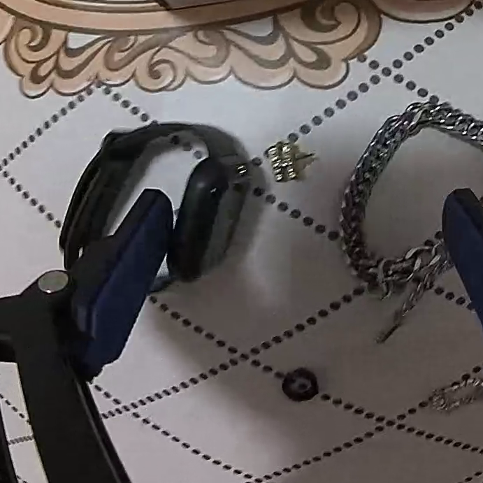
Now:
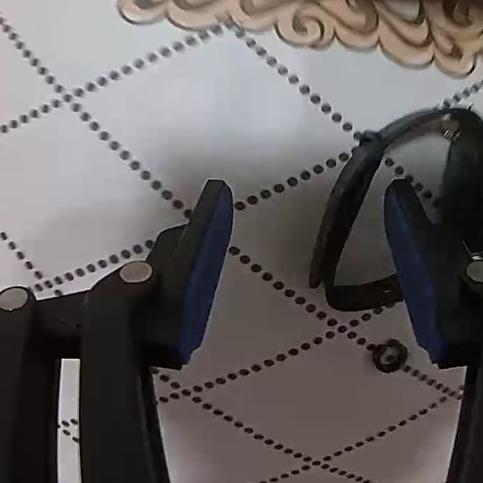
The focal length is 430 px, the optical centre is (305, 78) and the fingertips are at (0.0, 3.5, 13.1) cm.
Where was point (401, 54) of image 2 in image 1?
[257, 78]
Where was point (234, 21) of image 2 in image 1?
[102, 80]
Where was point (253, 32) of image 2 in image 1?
[117, 86]
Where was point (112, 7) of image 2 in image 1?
[16, 87]
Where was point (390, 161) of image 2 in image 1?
[258, 190]
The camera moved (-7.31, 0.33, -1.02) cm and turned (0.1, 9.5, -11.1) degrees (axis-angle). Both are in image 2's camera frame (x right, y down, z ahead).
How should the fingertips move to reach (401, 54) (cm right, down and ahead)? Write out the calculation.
Same point in image 1: (257, 78)
Lens distortion: small
With the camera's turn undone = (257, 78) rotated by (-0.1, -9.5, 11.1) degrees = (184, 62)
Disparity in x = 184 − 401 = -217 px
Pixels from centre = 184 − 305 = -121 px
Depth = (focal length × move right − pixels from centre × move ahead) / disparity = (430 × (-7.31) − (-121) × (-1.02)) / (-217) = (-3143.3 − 123.42) / (-217) = -3266.72 / (-217) = 15.1 cm
Right of the camera = (x − centre x) × depth / focal length = (401 − 305) × 15.1 / 430 = 3.4 cm
Down from the camera = (y − centre y) × depth / focal length = (54 − 78) × 15.1 / 430 = -0.8 cm
From the fingertips = (right, down, depth) − fingertips = (3.4, -0.8, 15.1) − (0.0, 3.5, 13.1) = (3.4, -4.3, 2.0) cm
Would closing now pinch that exact spot? no
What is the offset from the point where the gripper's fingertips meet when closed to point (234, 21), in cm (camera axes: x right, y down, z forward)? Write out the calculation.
Same point in image 1: (102, 80)
Lens distortion: too large to triangulate
Estimated depth ≈ 14.3 cm
Right of the camera = (x − centre x) × depth / focal length = (234 − 305) × 14.3 / 430 = -2.4 cm
Down from the camera = (y − centre y) × depth / focal length = (21 − 78) × 14.3 / 430 = -1.9 cm
From the fingertips = (right, down, depth) − fingertips = (-2.4, -1.9, 14.3) − (0.0, 3.5, 13.1) = (-2.4, -5.4, 1.2) cm
Would closing now pinch that exact spot? no
